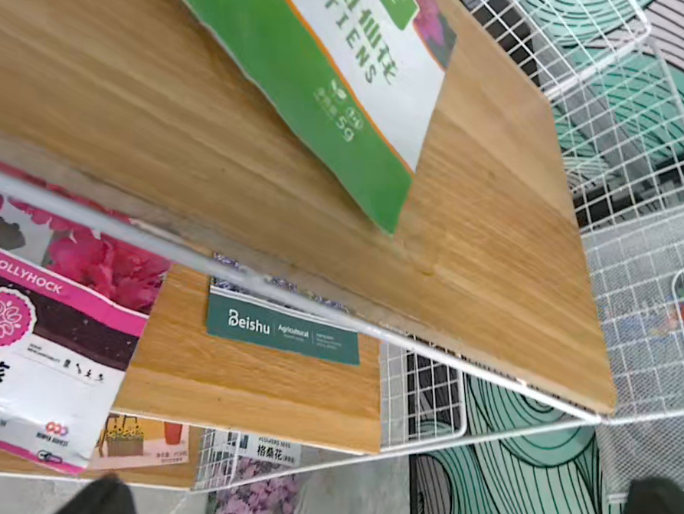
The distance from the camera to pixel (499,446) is 72.9 cm.
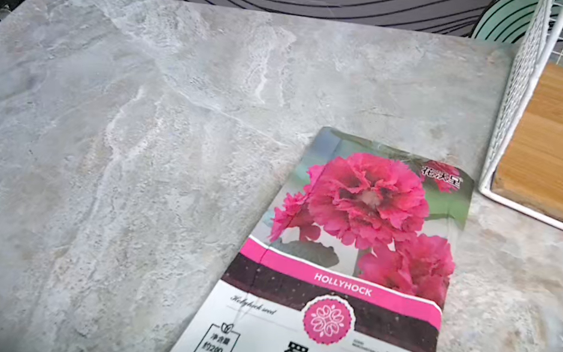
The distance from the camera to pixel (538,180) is 24.1 cm.
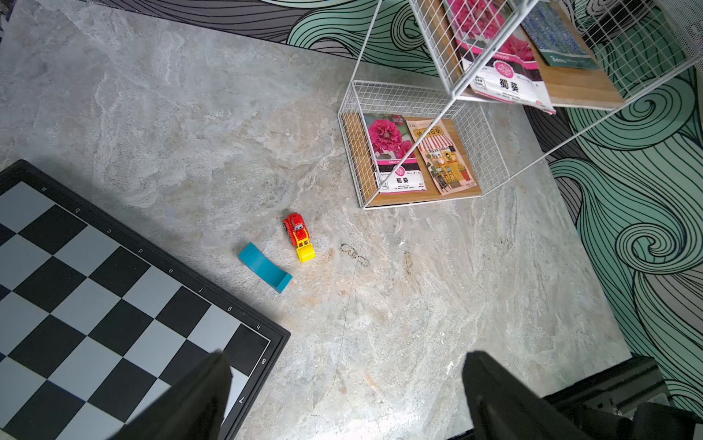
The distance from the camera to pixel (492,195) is 58.5 cm.
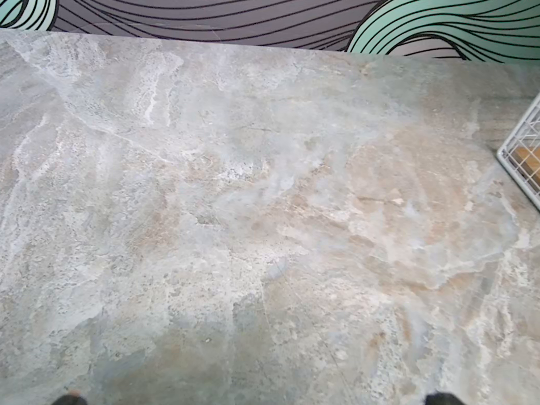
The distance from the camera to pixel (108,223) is 21.5 cm.
